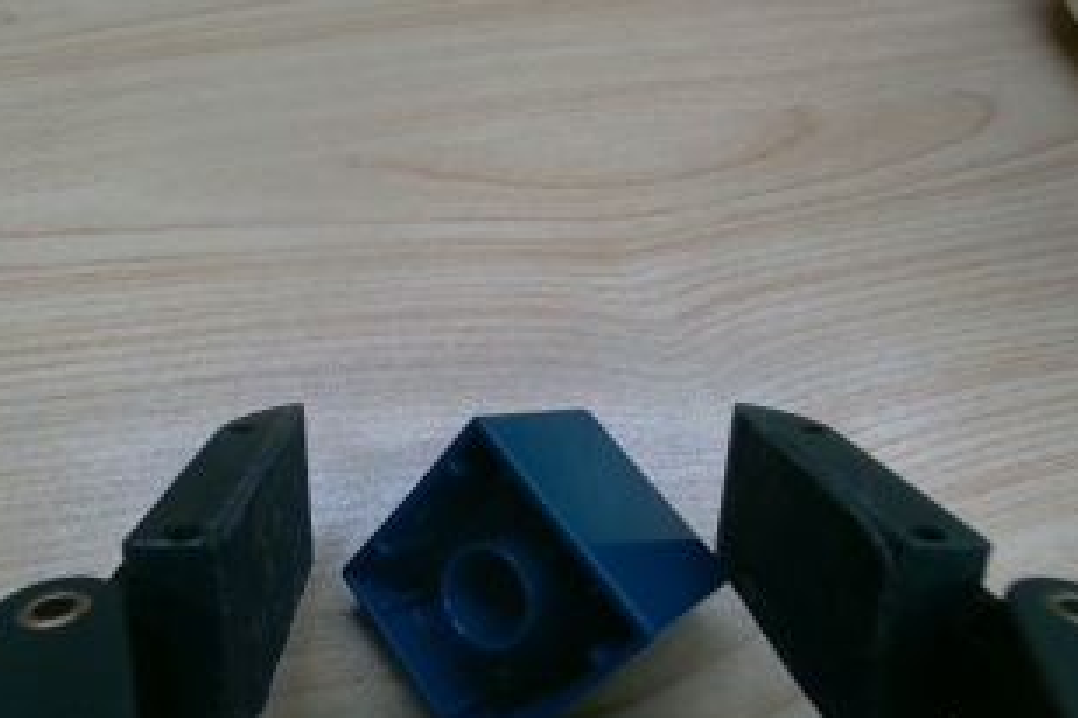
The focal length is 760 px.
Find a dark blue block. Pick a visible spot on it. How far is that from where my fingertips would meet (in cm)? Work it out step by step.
Where the fingertips would meet: at (510, 471), depth ≈ 11.4 cm
Dark blue block: at (533, 562), depth ≈ 8.0 cm
Ahead = object depth - fingertip depth = 8.0 - 11.4 = -3.4 cm
Right of the fingertips ≈ 0.0 cm
Down from the fingertips ≈ 0.7 cm
Straight-line distance = √(ahead² + right² + down²) = √((-3.4)² + 0.0² + 0.7²) = 3.5 cm
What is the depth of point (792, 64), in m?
0.168
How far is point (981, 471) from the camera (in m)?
0.123
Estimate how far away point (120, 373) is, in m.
0.127
